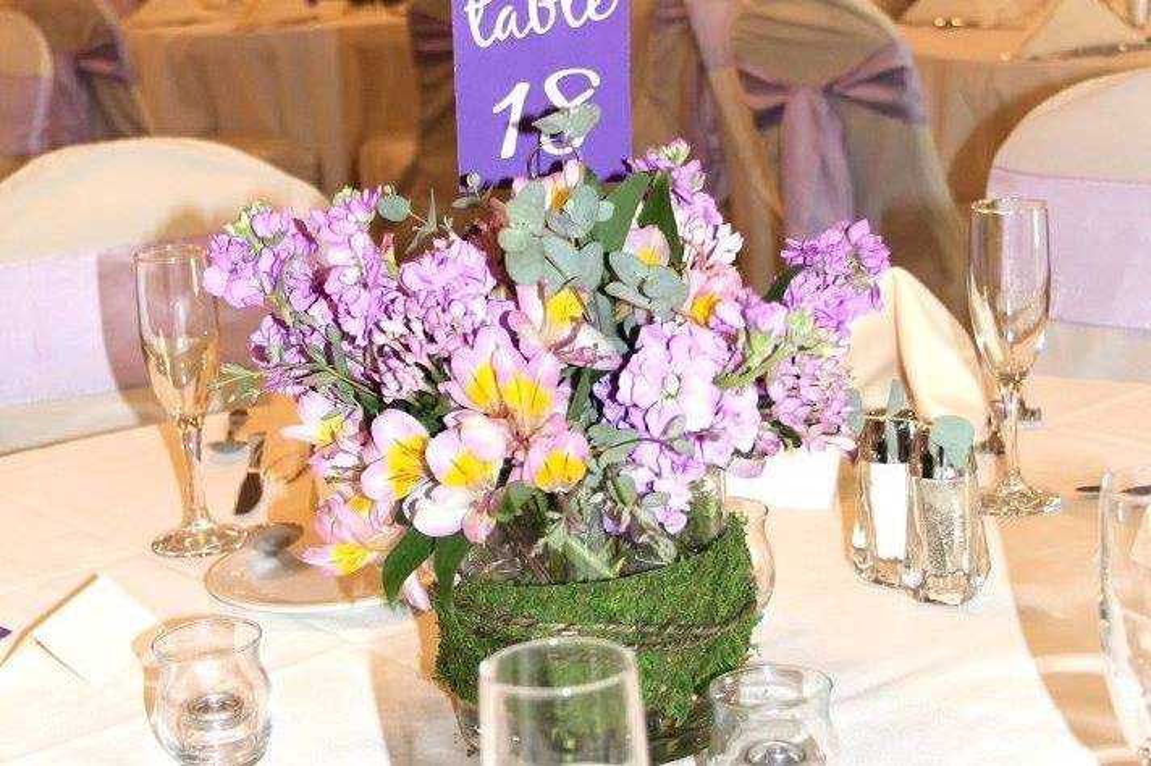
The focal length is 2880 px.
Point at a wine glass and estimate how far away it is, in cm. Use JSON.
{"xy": [1009, 327], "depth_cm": 202.0}
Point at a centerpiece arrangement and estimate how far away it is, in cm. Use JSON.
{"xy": [550, 401], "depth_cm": 150.3}
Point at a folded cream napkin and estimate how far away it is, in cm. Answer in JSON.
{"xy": [917, 354], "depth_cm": 210.7}
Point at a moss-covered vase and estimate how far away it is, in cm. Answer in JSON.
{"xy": [626, 613], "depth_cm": 154.2}
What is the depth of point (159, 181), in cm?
273.1
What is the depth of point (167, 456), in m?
2.179
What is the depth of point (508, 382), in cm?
149.8
